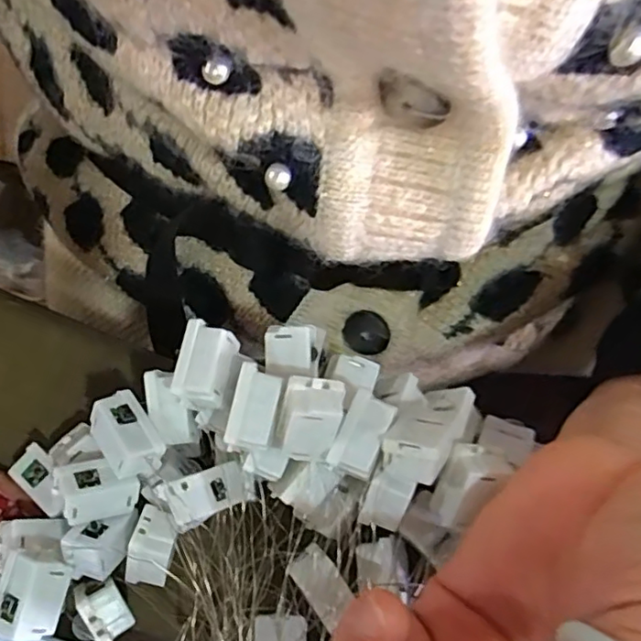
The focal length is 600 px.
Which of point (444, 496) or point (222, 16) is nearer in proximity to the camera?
point (222, 16)

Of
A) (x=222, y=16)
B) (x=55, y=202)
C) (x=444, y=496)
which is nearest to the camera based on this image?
(x=222, y=16)

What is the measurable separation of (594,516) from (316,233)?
0.11m

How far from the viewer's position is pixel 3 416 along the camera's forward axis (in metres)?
0.22

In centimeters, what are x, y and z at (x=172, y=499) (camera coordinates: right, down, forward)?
(-4.6, 5.6, 17.5)

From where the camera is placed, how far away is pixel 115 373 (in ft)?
0.76

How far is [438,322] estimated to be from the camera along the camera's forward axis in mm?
278

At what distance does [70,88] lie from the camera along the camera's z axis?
0.24m

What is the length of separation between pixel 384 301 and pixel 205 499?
12.6cm

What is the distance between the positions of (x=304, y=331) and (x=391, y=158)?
0.189ft

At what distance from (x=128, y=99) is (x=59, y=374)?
10.5 cm

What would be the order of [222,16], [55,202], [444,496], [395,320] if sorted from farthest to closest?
1. [55,202]
2. [395,320]
3. [444,496]
4. [222,16]

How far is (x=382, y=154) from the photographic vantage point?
0.621ft

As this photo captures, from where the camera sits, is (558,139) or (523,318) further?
(523,318)

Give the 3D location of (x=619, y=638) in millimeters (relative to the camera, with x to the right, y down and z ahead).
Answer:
(61, 66, 122)

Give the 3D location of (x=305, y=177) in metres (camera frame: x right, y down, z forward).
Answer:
(-0.006, -0.042, 0.190)

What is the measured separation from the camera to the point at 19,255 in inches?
34.02

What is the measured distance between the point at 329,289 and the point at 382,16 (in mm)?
142

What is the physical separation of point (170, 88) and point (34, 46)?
0.337 feet

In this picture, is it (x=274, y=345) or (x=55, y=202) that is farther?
(x=55, y=202)

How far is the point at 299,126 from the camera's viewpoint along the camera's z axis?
0.19 m

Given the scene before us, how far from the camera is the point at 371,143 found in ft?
0.62

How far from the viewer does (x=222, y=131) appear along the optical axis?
7.39 inches
